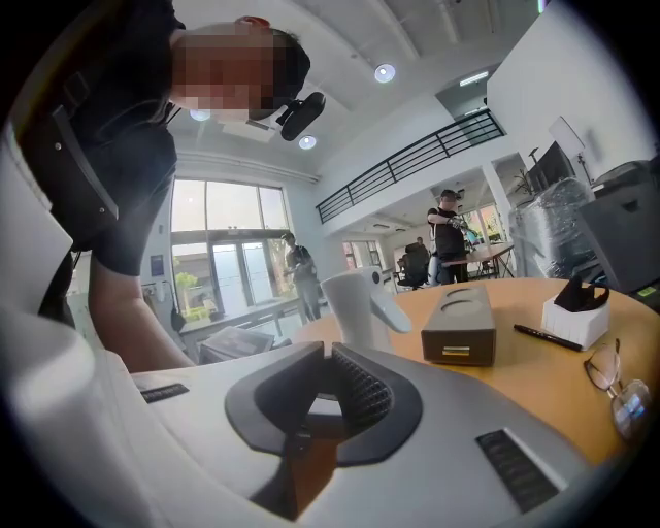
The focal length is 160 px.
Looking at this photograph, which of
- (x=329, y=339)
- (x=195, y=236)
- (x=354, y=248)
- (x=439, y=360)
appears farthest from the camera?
(x=354, y=248)

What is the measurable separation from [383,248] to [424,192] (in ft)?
18.174

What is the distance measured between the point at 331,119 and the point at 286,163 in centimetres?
244.8

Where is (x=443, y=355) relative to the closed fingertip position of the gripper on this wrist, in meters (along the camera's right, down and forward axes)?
(0.216, 0.114, 0.114)

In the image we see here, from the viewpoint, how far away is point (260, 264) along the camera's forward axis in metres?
5.035

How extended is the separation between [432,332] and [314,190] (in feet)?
25.143

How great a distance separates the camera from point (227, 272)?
4.211 m

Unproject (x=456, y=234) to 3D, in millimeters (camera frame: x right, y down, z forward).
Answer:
(1684, -381, 1706)

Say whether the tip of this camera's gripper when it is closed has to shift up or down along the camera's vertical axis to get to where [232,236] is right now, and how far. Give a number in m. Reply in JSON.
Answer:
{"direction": "up", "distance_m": 0.912}

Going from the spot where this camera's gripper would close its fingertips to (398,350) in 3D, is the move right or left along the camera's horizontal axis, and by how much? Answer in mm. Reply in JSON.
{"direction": "right", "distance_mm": 175}

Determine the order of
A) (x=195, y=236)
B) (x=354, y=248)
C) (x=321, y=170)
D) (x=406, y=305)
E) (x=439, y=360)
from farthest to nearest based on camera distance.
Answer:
(x=354, y=248) > (x=321, y=170) > (x=195, y=236) > (x=406, y=305) > (x=439, y=360)

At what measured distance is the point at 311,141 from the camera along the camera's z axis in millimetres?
4629

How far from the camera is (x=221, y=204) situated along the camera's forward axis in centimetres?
434.7

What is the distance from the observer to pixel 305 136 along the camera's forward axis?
14.447 feet

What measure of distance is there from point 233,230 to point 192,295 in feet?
7.703

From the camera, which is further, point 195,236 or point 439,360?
point 195,236

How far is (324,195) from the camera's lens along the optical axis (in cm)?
653.2

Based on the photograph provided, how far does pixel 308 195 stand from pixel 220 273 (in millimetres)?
4882

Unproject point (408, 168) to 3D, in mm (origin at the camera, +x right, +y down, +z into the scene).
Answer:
(2401, -2852, 3956)

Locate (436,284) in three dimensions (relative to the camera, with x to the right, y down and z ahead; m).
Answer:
(1.646, 0.317, 2.093)

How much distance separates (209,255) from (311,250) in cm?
360.9

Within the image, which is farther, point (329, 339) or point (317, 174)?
point (317, 174)

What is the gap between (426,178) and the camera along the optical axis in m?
3.643

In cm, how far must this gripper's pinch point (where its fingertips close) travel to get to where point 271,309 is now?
173.4

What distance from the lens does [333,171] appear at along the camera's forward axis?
5.977 m

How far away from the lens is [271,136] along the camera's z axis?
160.10 inches

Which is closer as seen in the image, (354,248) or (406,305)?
(406,305)
